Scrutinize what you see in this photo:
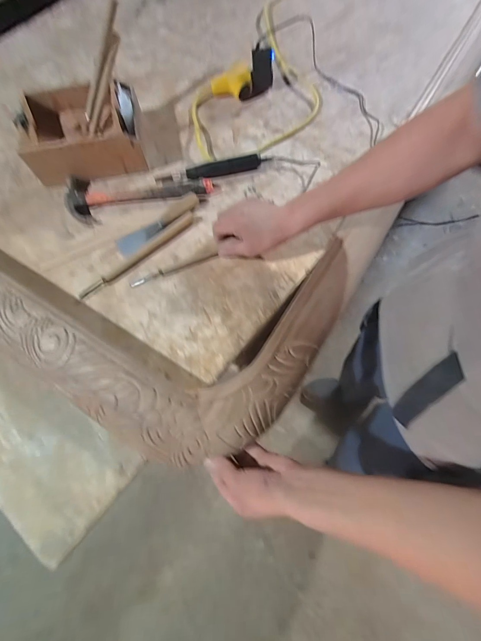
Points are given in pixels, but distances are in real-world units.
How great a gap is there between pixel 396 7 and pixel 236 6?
40.9 centimetres

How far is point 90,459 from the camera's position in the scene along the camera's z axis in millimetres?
434

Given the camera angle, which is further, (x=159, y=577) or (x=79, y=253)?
(x=159, y=577)

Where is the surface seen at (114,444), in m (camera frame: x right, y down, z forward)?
(-0.174, 0.170, 0.428)

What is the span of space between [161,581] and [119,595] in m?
0.13

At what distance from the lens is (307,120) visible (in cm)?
64.8

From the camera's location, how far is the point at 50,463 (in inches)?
17.14

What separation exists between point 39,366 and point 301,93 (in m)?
0.75

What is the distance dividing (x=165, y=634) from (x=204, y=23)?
1.77 metres

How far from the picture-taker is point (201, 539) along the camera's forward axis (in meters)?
1.13

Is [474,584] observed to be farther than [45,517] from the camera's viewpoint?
No

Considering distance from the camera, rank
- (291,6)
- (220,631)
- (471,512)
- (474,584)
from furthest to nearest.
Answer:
(220,631) > (291,6) > (471,512) > (474,584)

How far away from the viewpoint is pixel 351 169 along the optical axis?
0.41 meters

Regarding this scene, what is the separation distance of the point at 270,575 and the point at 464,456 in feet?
3.34

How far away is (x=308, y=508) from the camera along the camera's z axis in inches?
12.98

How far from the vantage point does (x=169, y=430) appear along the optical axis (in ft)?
1.32

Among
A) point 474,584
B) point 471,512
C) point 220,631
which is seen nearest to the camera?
point 474,584

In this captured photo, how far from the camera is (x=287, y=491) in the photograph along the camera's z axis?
0.34m

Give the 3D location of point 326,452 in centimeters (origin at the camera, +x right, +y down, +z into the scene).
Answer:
(32.5, 50.1, 118.0)

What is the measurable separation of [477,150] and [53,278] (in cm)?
63.4

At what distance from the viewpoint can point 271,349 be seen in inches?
16.90

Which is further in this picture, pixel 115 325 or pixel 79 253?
pixel 79 253

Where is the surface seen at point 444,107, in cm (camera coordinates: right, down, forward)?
(22.1, -23.0, 33.7)
